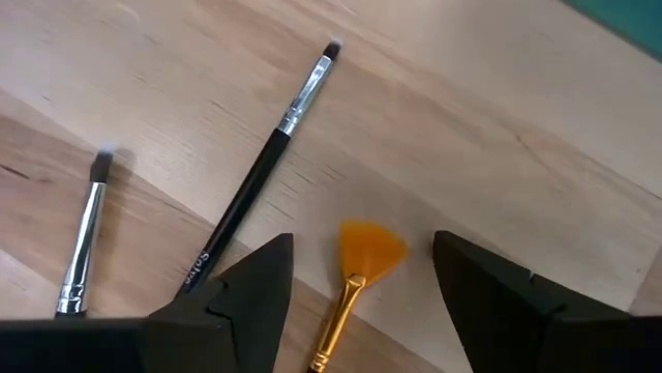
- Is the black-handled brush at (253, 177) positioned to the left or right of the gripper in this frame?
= left
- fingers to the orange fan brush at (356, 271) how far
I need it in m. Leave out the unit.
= 0.012
